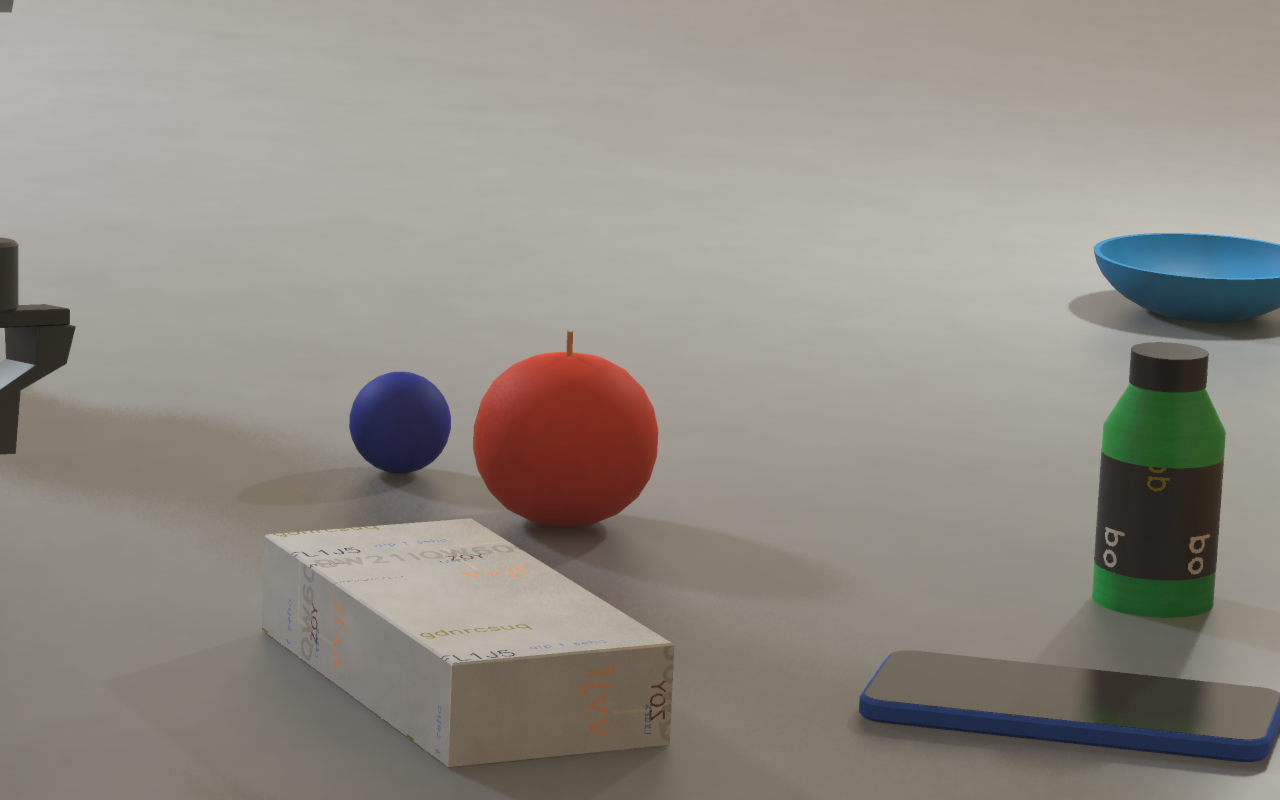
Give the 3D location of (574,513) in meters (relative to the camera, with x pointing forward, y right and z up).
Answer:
(1.998, -0.026, -0.046)

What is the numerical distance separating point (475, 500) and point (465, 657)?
14.13 inches

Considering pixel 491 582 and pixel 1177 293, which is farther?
pixel 1177 293

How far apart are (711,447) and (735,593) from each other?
0.234m

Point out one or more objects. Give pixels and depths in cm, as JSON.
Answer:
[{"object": "ball", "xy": [400, 422], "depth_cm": 206.9}, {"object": "box", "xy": [467, 642], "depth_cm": 171.7}]

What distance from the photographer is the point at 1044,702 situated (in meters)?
1.779

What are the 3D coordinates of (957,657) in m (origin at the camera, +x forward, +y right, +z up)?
(1.830, 0.117, -0.095)

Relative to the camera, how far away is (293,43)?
10.321ft

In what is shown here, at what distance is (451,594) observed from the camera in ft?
5.825

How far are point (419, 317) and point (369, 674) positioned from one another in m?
0.643

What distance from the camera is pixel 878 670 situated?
1.812 metres

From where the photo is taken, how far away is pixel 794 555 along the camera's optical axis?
1.992 metres

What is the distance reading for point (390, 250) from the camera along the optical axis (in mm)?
2537

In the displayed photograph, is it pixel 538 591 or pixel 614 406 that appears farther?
pixel 614 406

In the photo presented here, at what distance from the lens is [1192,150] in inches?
114.74

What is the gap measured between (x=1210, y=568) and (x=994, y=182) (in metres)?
0.878

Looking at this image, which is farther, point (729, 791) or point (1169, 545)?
point (1169, 545)

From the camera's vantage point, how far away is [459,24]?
10.653ft
